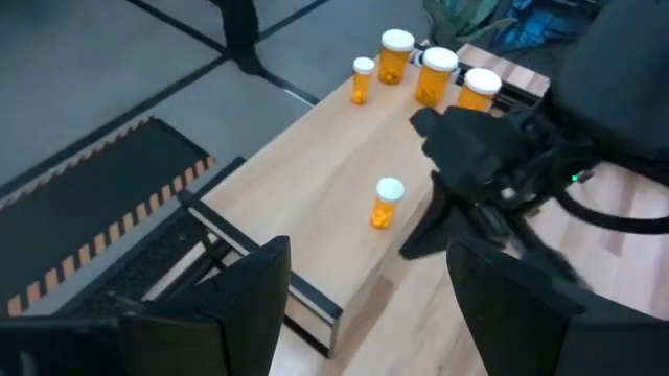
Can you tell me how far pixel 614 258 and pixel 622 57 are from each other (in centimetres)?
53.1

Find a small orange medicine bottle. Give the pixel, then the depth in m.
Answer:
(386, 204), 0.331 m

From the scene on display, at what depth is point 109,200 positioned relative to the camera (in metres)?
1.47

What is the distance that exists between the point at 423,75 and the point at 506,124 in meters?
0.28

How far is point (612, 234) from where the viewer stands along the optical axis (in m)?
0.56

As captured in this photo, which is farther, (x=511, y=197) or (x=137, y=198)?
(x=137, y=198)

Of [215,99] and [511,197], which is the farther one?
[215,99]

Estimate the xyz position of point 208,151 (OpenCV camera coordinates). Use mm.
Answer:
(-640, -196, 1671)

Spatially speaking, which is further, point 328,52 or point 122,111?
point 328,52

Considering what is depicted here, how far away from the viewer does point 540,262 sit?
0.20 meters

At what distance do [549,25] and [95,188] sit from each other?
2.94 m

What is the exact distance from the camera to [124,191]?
1.50 m

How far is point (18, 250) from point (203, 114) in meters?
0.98

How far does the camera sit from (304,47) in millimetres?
2253

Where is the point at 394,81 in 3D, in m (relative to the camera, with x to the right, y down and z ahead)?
(0.086, -0.166, 0.511)

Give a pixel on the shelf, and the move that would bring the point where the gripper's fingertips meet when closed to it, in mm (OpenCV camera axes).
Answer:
(315, 178), offset (-37, -35, 291)

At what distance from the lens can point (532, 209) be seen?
0.757 feet

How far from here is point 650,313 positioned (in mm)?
485

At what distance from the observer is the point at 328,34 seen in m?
2.36
